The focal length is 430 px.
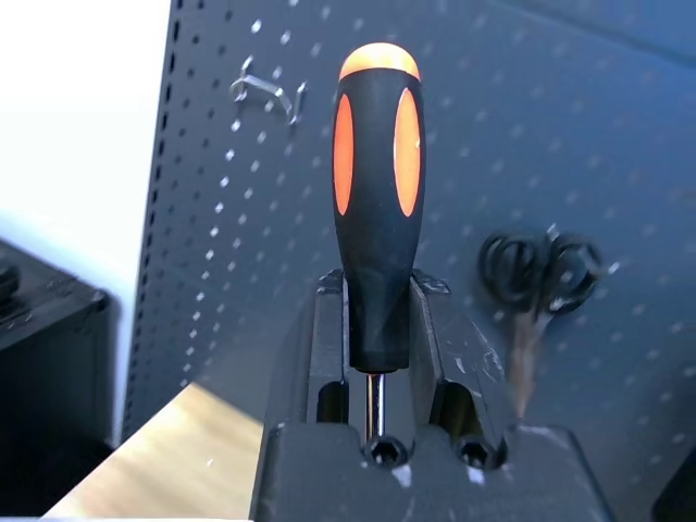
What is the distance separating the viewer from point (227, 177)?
13.84 inches

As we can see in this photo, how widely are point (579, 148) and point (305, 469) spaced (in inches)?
10.53

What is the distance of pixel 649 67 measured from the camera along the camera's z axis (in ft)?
0.778

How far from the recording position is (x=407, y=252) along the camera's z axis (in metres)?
0.117

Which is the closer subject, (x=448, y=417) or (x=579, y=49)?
(x=448, y=417)

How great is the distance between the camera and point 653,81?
0.238 metres

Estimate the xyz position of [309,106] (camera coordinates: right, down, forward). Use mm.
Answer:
(-27, -113, 309)

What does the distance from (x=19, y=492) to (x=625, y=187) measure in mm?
907

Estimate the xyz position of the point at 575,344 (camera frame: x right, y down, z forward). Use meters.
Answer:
(0.162, 0.057, 0.302)

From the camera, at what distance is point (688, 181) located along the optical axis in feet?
0.809

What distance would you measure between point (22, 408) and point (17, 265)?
0.713 ft

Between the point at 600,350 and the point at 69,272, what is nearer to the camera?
the point at 600,350

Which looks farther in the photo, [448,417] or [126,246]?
[126,246]

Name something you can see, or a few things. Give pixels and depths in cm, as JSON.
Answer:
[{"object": "screwdriver", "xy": [380, 218], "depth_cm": 11.3}]

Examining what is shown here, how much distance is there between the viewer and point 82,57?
469 millimetres

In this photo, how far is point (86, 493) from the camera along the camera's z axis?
0.336 meters

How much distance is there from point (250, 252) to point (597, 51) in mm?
281

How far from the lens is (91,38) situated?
1.486ft
